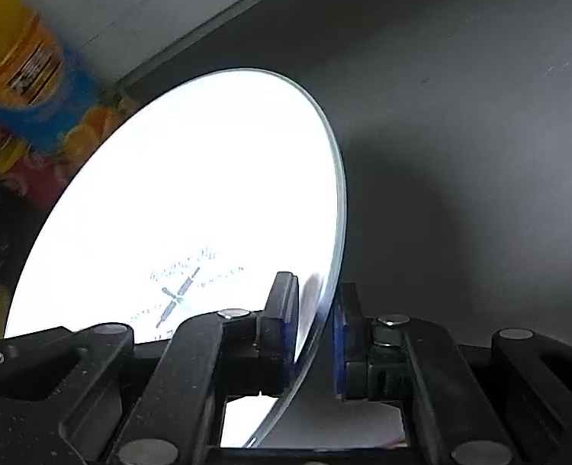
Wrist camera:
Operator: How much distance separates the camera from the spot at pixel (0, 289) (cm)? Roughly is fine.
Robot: 42 centimetres
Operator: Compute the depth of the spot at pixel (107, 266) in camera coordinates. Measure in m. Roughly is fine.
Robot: 0.22 metres
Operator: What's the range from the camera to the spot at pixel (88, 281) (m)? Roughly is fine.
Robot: 0.22 metres
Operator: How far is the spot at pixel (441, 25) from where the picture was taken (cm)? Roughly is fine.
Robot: 37 centimetres
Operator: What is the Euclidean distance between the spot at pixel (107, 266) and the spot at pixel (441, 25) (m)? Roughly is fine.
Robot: 0.28 metres
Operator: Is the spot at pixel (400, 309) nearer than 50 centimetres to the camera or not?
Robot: yep
